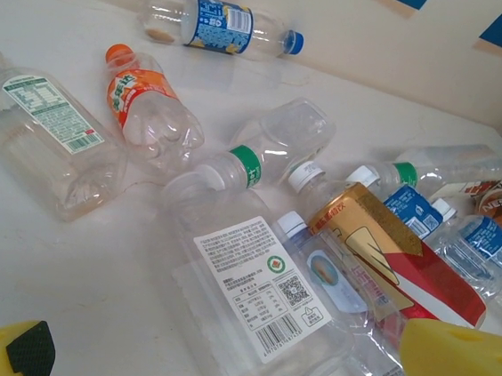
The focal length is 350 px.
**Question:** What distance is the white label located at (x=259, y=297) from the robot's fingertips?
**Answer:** 12.5cm.

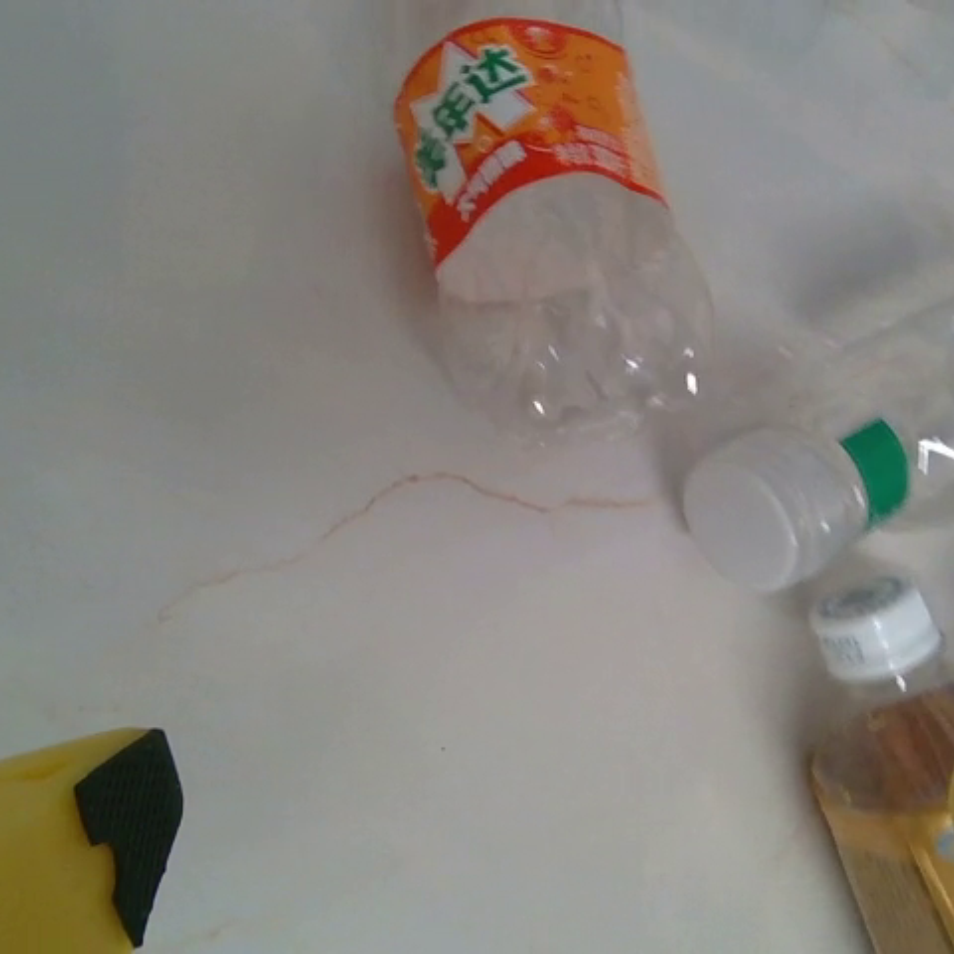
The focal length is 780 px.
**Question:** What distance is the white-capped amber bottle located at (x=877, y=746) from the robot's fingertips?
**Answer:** 14.4cm.

